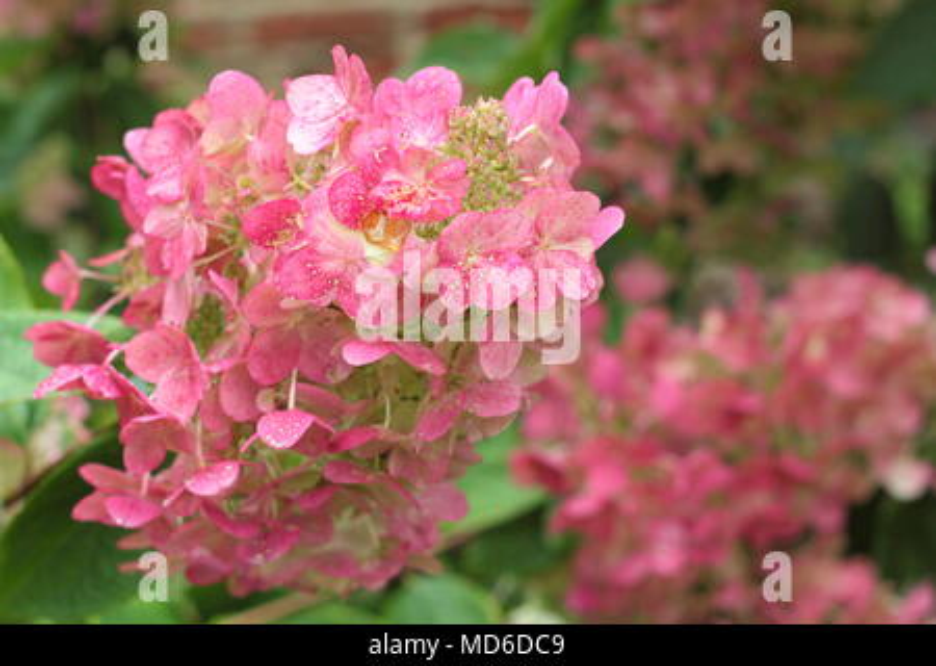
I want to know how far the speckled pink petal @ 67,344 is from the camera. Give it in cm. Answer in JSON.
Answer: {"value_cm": 53.7}
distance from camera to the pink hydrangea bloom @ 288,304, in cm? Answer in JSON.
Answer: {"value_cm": 49.1}
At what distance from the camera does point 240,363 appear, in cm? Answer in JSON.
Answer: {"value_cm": 50.7}
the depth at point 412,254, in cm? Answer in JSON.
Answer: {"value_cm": 47.8}
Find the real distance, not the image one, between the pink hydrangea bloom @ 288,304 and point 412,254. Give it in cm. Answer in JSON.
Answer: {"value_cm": 3.8}
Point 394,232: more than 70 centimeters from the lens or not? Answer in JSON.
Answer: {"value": false}
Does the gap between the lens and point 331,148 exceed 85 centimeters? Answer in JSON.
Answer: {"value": false}
